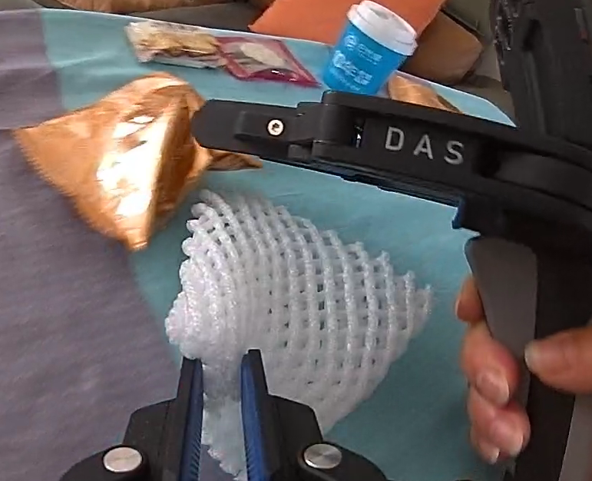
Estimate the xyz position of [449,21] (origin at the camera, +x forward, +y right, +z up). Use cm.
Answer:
(117.3, 44.7, 60.2)

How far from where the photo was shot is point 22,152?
0.587 ft

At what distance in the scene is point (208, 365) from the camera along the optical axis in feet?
0.382

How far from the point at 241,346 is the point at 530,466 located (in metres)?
0.112

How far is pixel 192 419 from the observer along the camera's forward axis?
0.088 m

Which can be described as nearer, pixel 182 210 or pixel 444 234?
pixel 182 210

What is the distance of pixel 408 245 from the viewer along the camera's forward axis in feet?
0.877

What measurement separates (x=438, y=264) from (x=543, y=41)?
0.555ft

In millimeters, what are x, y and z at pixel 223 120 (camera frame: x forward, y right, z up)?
(161, -25, 42)

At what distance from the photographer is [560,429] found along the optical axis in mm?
131

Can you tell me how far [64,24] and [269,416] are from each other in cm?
28.6

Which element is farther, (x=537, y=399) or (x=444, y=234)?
(x=444, y=234)

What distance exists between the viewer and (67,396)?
12.6cm

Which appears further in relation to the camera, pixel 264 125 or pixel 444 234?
pixel 444 234

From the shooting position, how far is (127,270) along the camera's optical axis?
0.168 metres

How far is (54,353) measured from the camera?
5.23 inches

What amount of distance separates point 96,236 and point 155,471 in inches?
4.68
